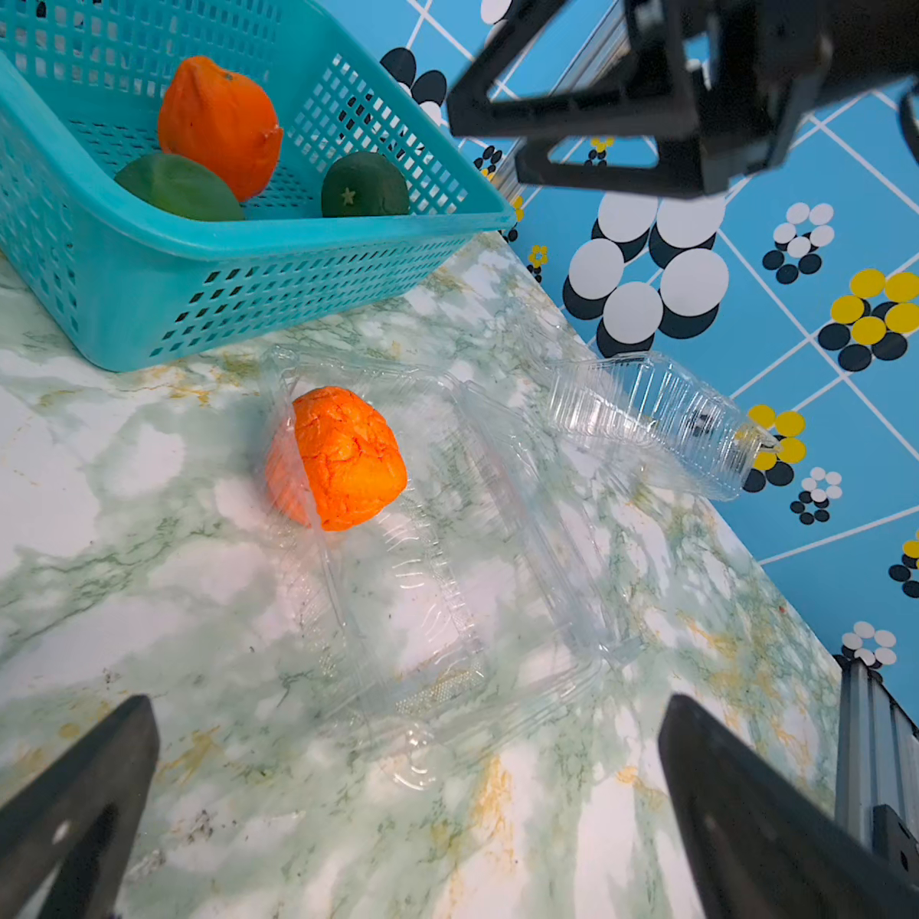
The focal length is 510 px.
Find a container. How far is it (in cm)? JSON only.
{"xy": [462, 629], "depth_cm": 27.7}
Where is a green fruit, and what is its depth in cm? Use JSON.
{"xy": [366, 189], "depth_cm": 40.0}
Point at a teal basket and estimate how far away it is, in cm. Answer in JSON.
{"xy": [24, 87], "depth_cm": 15.4}
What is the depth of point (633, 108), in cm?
14.5
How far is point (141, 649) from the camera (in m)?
0.183
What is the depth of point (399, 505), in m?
0.305
